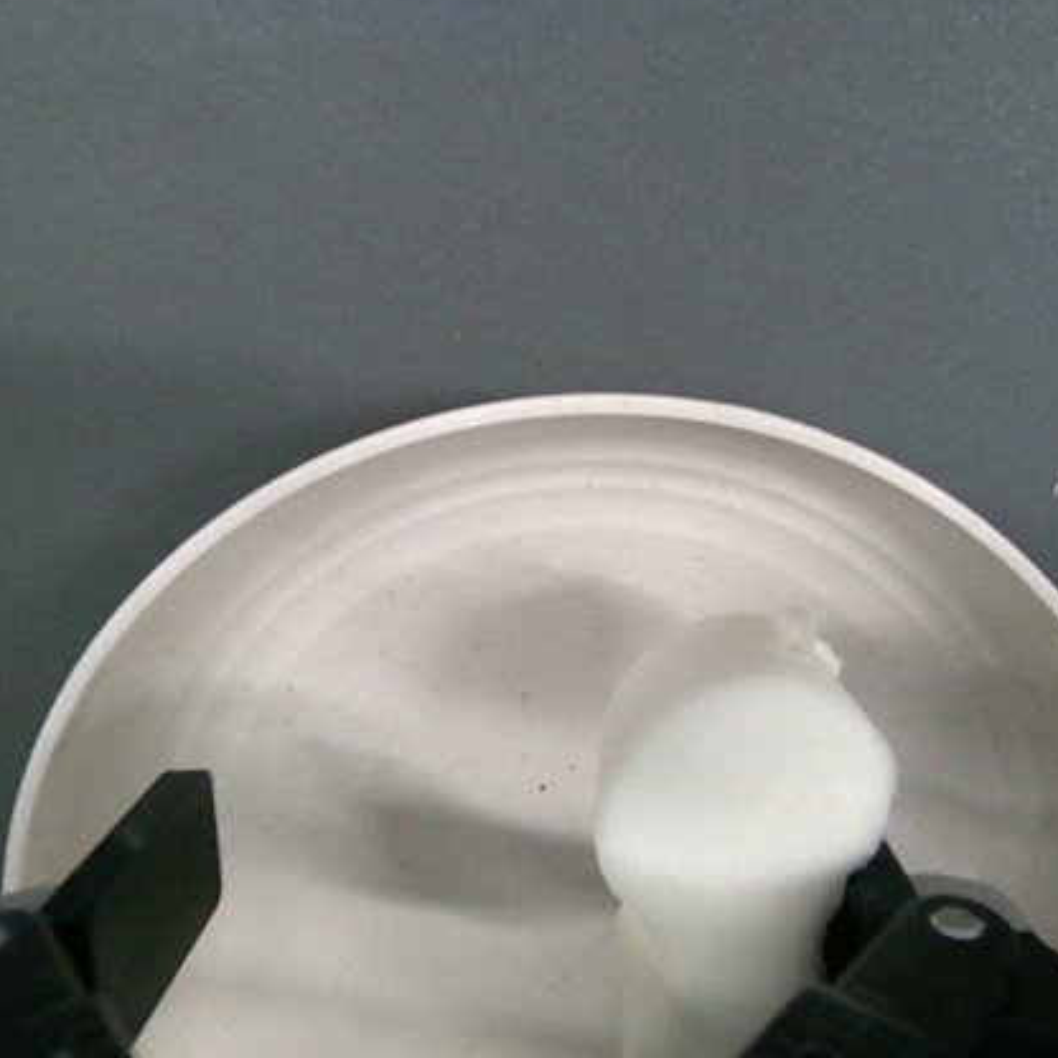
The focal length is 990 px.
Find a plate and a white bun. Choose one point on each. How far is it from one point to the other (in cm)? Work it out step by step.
Plate: pixel (385, 626), depth ≈ 18.0 cm
White bun: pixel (738, 804), depth ≈ 12.0 cm
Offset across the image ≈ 5.6 cm
Depth offset = 18.0 − 12.0 = 6.0 cm
Distance = √(offset across the image² + depth offset²) = √(5.6² + 6.0²) = 8.2 cm
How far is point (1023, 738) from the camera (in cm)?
18.0
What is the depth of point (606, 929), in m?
0.20
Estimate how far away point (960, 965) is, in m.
0.10
